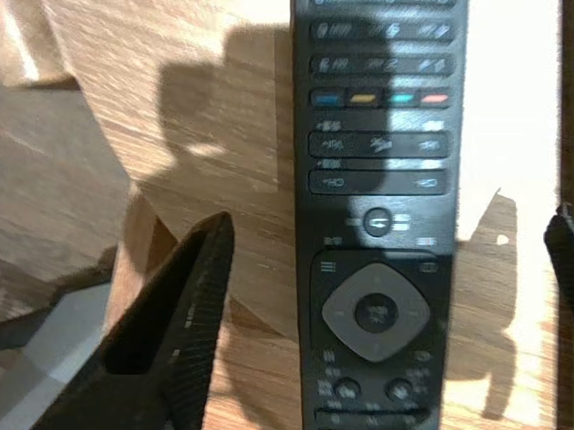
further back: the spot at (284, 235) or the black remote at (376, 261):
spot at (284, 235)
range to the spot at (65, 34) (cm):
16.5
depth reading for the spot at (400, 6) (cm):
11.8
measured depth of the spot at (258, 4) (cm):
15.4
